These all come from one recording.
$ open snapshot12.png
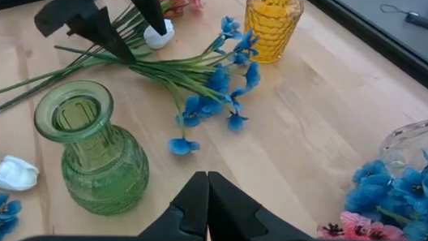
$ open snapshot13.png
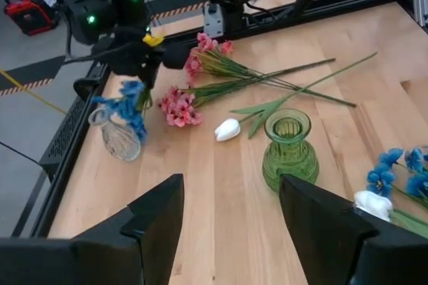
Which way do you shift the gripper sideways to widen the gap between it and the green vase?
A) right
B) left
B
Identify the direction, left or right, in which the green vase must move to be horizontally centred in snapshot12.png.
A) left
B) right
B
